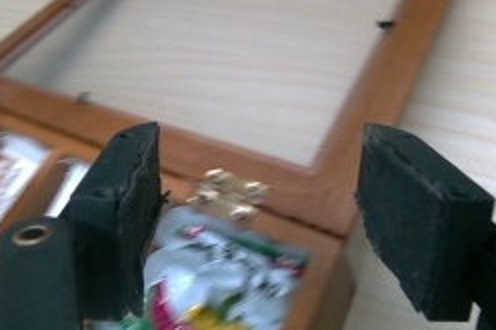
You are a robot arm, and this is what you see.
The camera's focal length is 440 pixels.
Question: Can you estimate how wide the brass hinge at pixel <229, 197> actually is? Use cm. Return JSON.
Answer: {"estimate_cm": 1.5}

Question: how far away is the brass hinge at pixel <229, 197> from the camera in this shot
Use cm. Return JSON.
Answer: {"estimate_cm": 15.1}

